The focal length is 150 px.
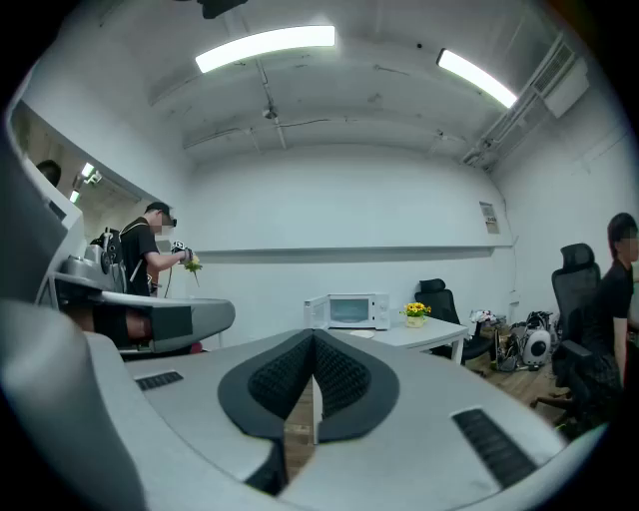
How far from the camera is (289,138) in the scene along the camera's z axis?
73.06 inches

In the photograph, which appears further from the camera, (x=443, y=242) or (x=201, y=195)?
(x=201, y=195)

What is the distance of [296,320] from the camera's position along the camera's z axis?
167.6 cm

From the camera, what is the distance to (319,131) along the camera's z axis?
69.55 inches

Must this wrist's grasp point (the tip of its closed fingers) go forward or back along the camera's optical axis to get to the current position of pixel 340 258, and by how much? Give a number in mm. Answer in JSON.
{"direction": "forward", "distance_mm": 1677}

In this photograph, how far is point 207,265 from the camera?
1.837 m

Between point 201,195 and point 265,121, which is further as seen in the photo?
point 201,195

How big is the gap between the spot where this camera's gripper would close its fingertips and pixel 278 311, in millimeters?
1784

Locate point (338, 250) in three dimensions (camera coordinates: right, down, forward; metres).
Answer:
(0.245, -0.045, 1.781)

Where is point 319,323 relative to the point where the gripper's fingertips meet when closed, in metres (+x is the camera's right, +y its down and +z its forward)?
(0.017, 0.373, 0.759)

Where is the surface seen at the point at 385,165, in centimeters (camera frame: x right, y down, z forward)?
(96.2, -126.5, 186.2)

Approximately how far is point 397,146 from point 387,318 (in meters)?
2.481

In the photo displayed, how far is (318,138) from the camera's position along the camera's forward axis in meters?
1.883

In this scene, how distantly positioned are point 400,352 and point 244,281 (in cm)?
200.0

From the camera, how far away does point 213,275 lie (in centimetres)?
180.8

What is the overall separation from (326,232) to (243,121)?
2014 mm

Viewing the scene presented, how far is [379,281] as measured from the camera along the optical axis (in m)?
1.717

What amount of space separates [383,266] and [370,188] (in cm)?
101.8

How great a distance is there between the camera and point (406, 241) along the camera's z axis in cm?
164.9

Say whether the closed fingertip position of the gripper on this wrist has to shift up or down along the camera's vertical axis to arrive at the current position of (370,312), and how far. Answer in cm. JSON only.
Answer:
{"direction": "down", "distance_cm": 36.7}

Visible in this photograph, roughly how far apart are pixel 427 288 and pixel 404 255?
500 mm

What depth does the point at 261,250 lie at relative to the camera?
1.716m

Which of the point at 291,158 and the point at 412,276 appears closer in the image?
the point at 412,276

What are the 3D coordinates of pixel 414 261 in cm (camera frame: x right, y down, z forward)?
(123.6, 10.5, 173.7)

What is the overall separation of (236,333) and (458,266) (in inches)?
125.01
